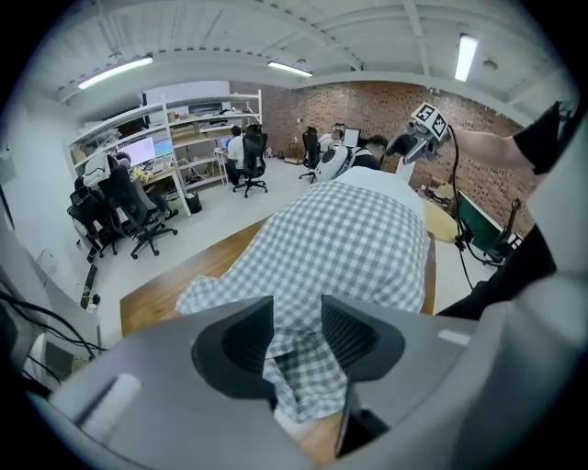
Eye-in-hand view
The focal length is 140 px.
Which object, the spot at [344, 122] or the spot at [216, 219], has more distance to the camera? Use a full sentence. Between the spot at [216, 219] and the spot at [344, 122], the one that lies farther from the camera is the spot at [344, 122].
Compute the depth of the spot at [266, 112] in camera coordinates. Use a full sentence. The distance between the lens and the spot at [266, 112] is 4.21m.
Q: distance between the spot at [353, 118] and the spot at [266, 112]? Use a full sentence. Measured point to point, the spot at [353, 118] and the spot at [266, 112] are 3.41m apart.
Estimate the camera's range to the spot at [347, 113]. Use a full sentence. The distance from the camera to the spot at [347, 113] is 2.64m.
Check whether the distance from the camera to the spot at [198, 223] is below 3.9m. Yep.
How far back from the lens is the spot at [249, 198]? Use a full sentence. The z-distance from the camera to the spot at [249, 198] is 2.14m.
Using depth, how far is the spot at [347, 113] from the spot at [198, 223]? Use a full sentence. The vector from the spot at [347, 113] to the spot at [198, 223] has a length of 3.89m.
